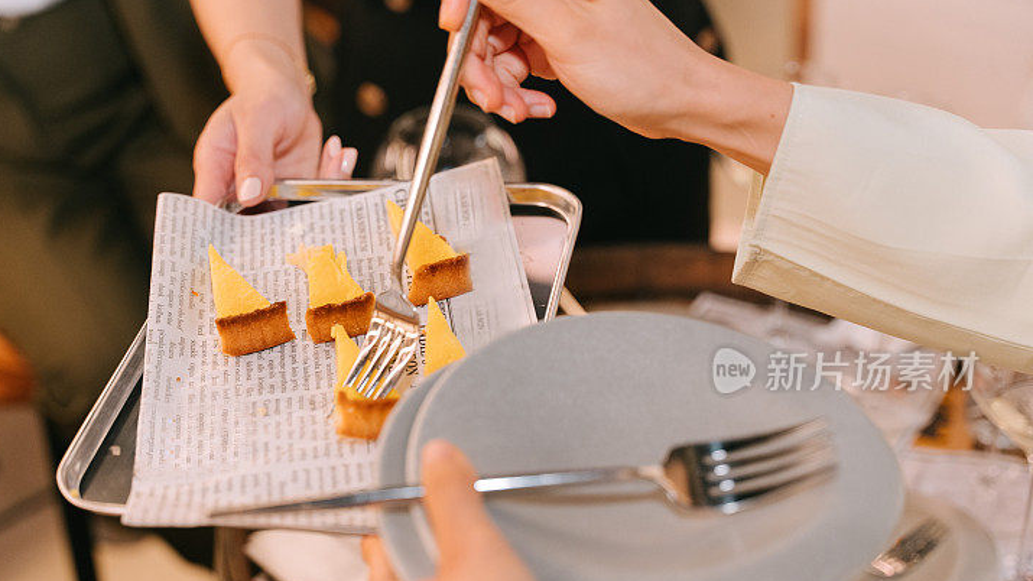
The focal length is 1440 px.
further back: the silver fork at x=676, y=474 or the metal serving tray at x=117, y=402 ... the metal serving tray
estimated depth of the wine glass at x=454, y=148 ... 36.5 inches
the stacked gray plate at x=640, y=542 or the white napkin at x=317, y=574 farther away ... the white napkin
